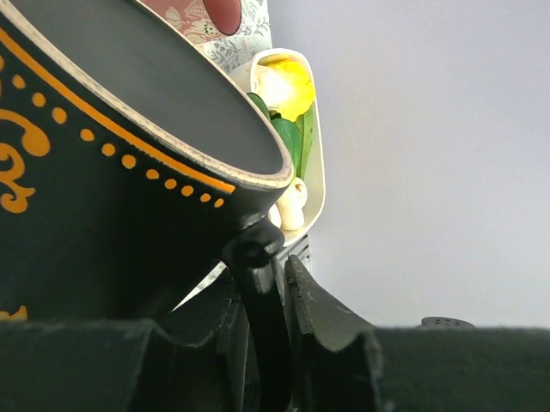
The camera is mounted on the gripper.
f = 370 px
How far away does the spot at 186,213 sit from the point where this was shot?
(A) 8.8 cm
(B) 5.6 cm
(A) 8.8 cm
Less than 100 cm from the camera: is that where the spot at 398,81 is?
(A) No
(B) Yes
(B) Yes
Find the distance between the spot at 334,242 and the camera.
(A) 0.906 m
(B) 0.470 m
(A) 0.906 m
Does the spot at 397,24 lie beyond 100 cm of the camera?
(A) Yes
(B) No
(B) No
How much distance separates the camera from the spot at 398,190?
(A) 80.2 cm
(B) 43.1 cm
(A) 80.2 cm
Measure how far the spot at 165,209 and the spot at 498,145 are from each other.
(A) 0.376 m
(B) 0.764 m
(B) 0.764 m
